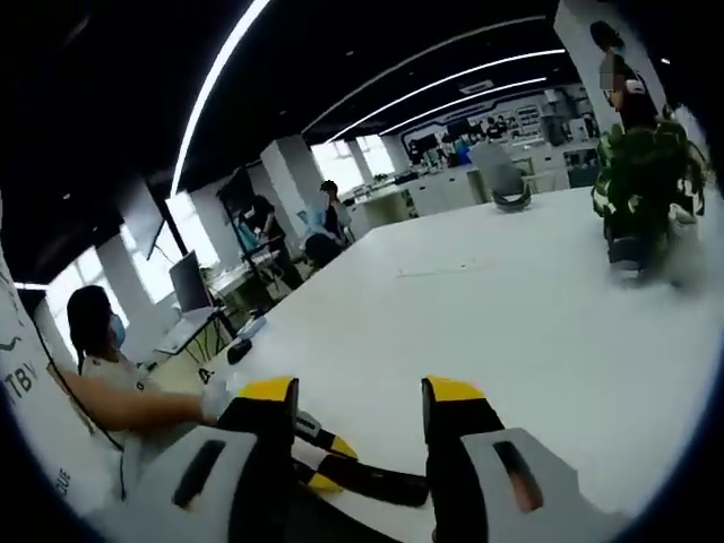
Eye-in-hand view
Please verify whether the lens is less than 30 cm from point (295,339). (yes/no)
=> no
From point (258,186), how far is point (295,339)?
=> It comes to 482.6 cm.
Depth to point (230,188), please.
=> The camera is 184.0 cm from point (230,188).
